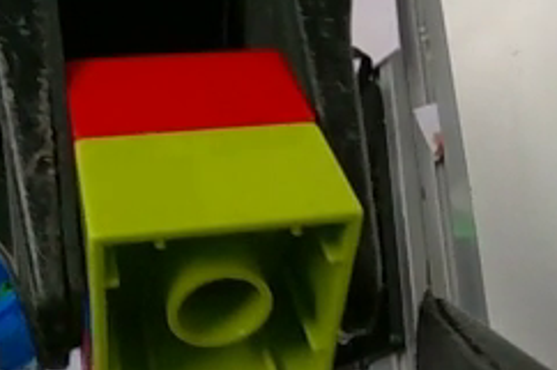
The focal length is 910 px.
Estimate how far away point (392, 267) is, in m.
0.547
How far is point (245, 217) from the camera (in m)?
0.104
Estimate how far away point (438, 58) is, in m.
0.586
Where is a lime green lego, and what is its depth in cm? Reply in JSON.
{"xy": [219, 233], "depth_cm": 10.3}
